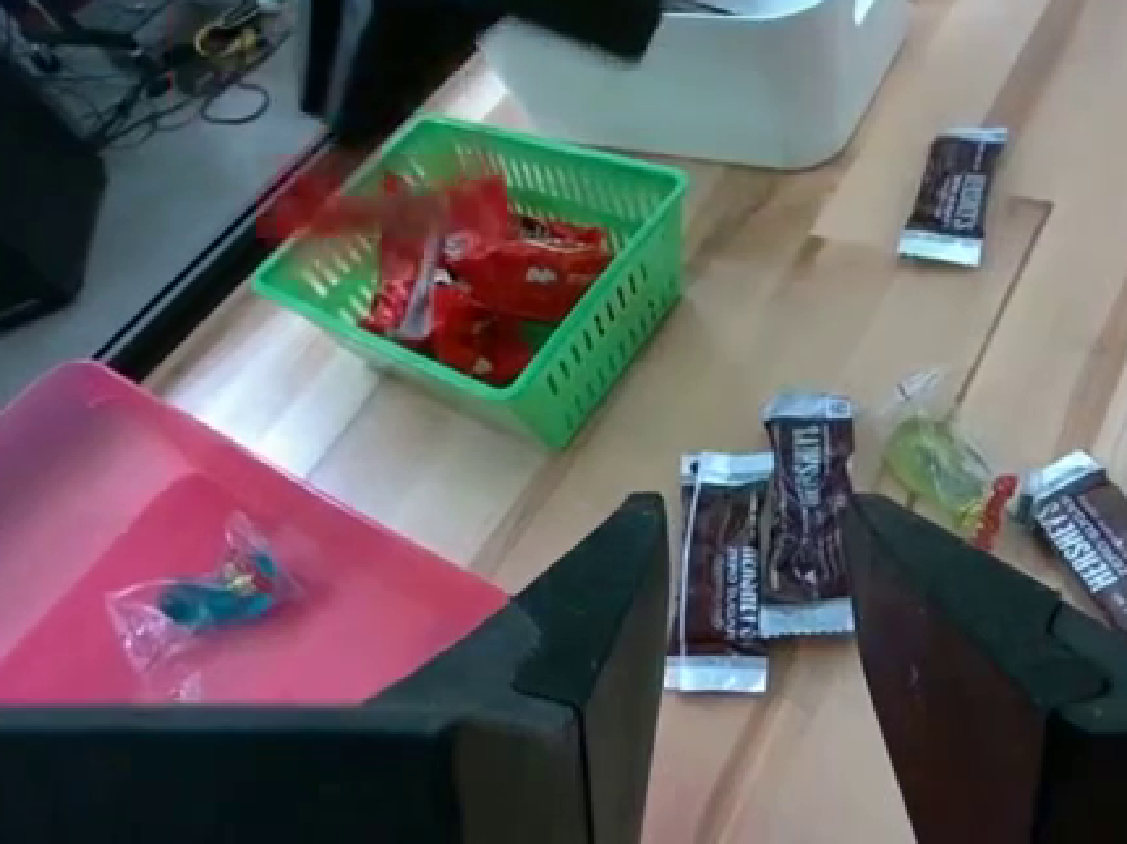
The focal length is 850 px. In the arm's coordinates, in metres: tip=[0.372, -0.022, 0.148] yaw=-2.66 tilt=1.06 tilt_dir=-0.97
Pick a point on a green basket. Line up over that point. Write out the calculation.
Green basket: at (600, 296)
Spot straight below the gripper: (836, 812)
Error right in the image ≈ -0.061 m
Error up in the image ≈ 0.154 m
Image right, in the arm's axes = (cos(yaw), sin(yaw)) = (cos(-2.66), sin(-2.66)) = (-0.886, -0.463)
Image up, in the arm's axes = (-sin(yaw), cos(yaw)) = (0.463, -0.886)
Move = error right × image right + error up × image up = -0.061 × (-0.886, -0.463) + 0.154 × (0.463, -0.886) = (0.125, -0.108) m
Goal = tip + move = (0.372, -0.022) + (0.125, -0.108) = (0.497, -0.130) m
Length of the move = √(0.125² + (-0.108)²) = 0.165 m
Lined up before moving (within 0.02 m)? 0.165 ≥ 0.02, so no
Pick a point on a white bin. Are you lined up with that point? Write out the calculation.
White bin: at (754, 61)
Spot straight below the gripper: (836, 812)
Error right in the image ≈ 0.000 m
Error up in the image ≈ 0.257 m
Image right, in the arm's axes = (cos(yaw), sin(yaw)) = (cos(-2.66), sin(-2.66)) = (-0.886, -0.463)
Image up, in the arm's axes = (-sin(yaw), cos(yaw)) = (0.463, -0.886)
Move = error right × image right + error up × image up = 0.000 × (-0.886, -0.463) + 0.257 × (0.463, -0.886) = (0.119, -0.228) m
Goal = tip + move = (0.372, -0.022) + (0.119, -0.228) = (0.491, -0.250) m
Length of the move = √(0.119² + (-0.228)²) = 0.257 m
Lined up (within 0.02 m)? 0.257 ≥ 0.02, so no
